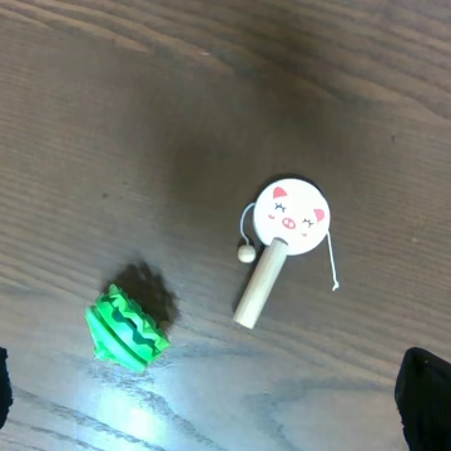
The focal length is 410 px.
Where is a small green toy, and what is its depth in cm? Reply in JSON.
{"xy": [132, 343], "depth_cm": 22.7}
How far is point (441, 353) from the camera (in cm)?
27.0
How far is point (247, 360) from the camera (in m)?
0.27
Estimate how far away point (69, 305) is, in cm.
27.4
